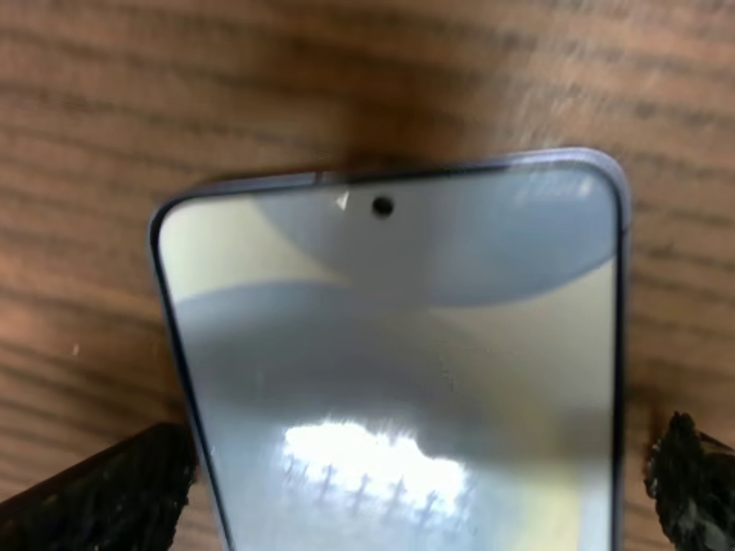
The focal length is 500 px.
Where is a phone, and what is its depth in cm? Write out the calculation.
Position in the image: (392, 303)
Edge pixels: (173, 349), (622, 349)
Apparent size = 622 - 173 = 449 px
Real size: about 8.3 cm
Depth = focal length * real size / apparent size = 500 * 8.3 / 449 = 9.2 cm
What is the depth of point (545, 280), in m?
0.09
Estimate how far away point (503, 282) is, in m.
0.09
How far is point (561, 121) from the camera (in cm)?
8.2
